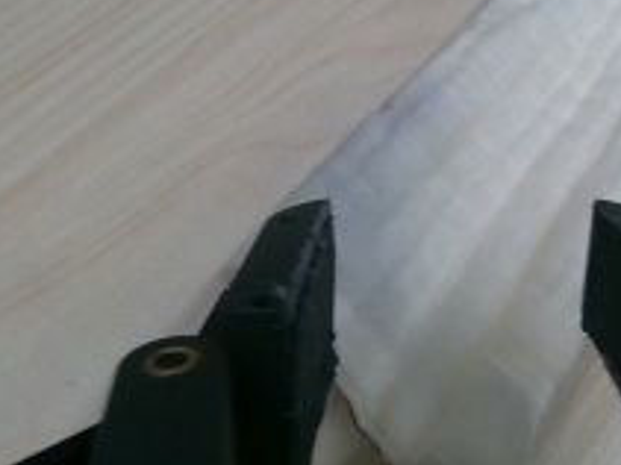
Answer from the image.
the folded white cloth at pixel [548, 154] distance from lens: 15.8 cm
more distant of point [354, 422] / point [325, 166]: point [325, 166]
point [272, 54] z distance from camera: 17.9 cm
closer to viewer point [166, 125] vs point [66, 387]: point [66, 387]
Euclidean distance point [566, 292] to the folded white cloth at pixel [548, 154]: 3.8 cm
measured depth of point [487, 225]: 15.1 cm
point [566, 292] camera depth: 14.2 cm
